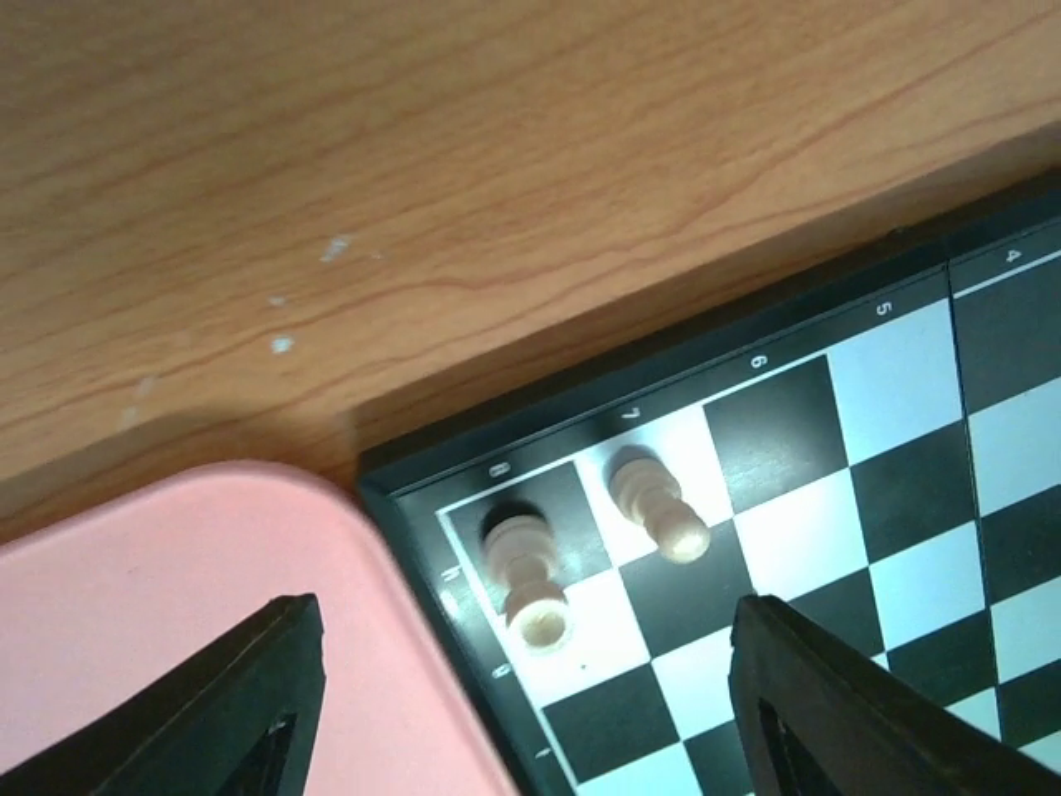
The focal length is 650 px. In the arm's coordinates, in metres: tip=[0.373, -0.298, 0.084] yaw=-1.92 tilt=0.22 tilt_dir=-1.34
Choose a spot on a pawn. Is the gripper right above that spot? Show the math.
Pawn: at (647, 493)
Going straight down, the gripper lands at: (484, 483)
Gap right in the image: about 0.034 m
Gap up in the image: about 0.000 m
Image right, in the arm's axes = (cos(yaw), sin(yaw)) = (cos(-1.92), sin(-1.92)) = (-0.342, -0.940)
Image up, in the arm's axes = (-sin(yaw), cos(yaw)) = (0.940, -0.342)
Move = gap right * image right + gap up * image up = 0.034 * (-0.342, -0.940) + 0.000 * (0.940, -0.342) = (-0.012, -0.032) m
New position = tip + move = (0.373, -0.298) + (-0.012, -0.032) = (0.361, -0.330) m
Length of the move = sqrt((-0.012)^2 + (-0.032)^2) = 0.034 m
Lined up (within 0.02 m)? 0.034 >= 0.02, so no
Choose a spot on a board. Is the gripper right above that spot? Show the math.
Board: at (856, 423)
Going straight down, the gripper lands at: (484, 483)
Gap right in the image: about 0.091 m
Gap up in the image: about 0.008 m
Image right, in the arm's axes = (cos(yaw), sin(yaw)) = (cos(-1.92), sin(-1.92)) = (-0.342, -0.940)
Image up, in the arm's axes = (-sin(yaw), cos(yaw)) = (0.940, -0.342)
Move = gap right * image right + gap up * image up = 0.091 * (-0.342, -0.940) + 0.008 * (0.940, -0.342) = (-0.024, -0.088) m
New position = tip + move = (0.373, -0.298) + (-0.024, -0.088) = (0.349, -0.386) m
Length of the move = sqrt((-0.024)^2 + (-0.088)^2) = 0.091 m
Lined up (within 0.02 m)? 0.091 >= 0.02, so no
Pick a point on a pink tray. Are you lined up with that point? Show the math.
Pink tray: at (126, 587)
Going straight down, the gripper lands at: (484, 483)
Gap right in the image: about -0.085 m
Gap up in the image: about -0.028 m
Image right, in the arm's axes = (cos(yaw), sin(yaw)) = (cos(-1.92), sin(-1.92)) = (-0.342, -0.940)
Image up, in the arm's axes = (-sin(yaw), cos(yaw)) = (0.940, -0.342)
Move = gap right * image right + gap up * image up = -0.085 * (-0.342, -0.940) + (-0.028) * (0.940, -0.342) = (0.003, 0.089) m
New position = tip + move = (0.373, -0.298) + (0.003, 0.089) = (0.376, -0.209) m
Length of the move = sqrt(0.003^2 + 0.089^2) = 0.089 m
Lined up (within 0.02 m)? 0.089 >= 0.02, so no
